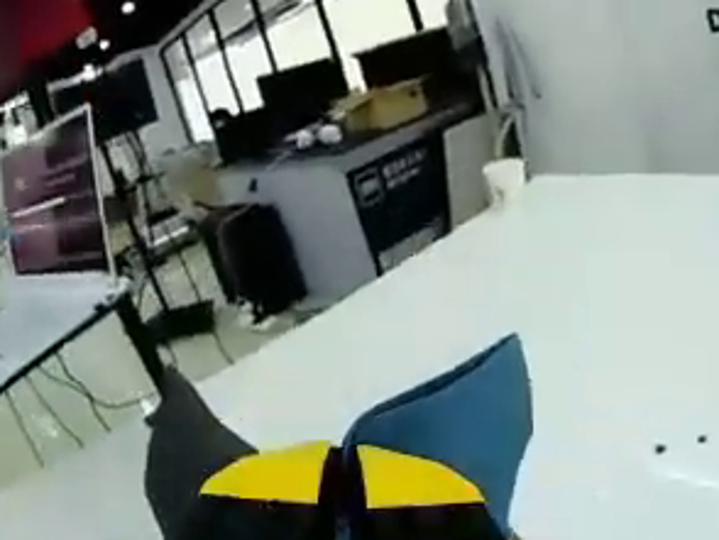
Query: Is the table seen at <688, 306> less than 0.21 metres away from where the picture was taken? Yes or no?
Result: No.
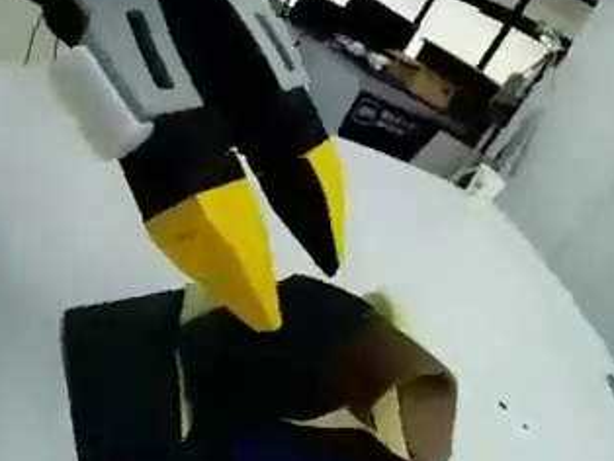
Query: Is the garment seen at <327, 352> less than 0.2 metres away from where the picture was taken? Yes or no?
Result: Yes.
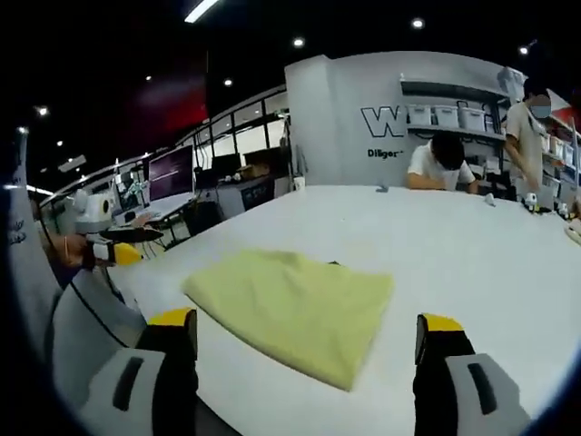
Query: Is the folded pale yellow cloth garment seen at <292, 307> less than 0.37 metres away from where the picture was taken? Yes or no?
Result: Yes.
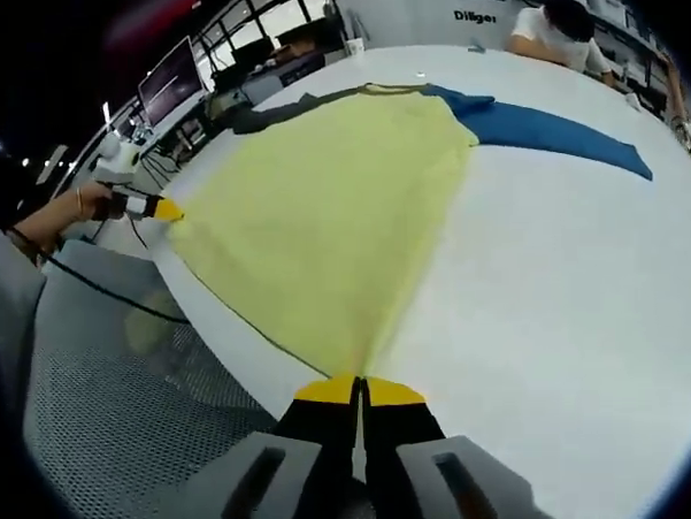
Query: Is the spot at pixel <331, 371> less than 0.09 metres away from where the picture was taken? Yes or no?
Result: No.
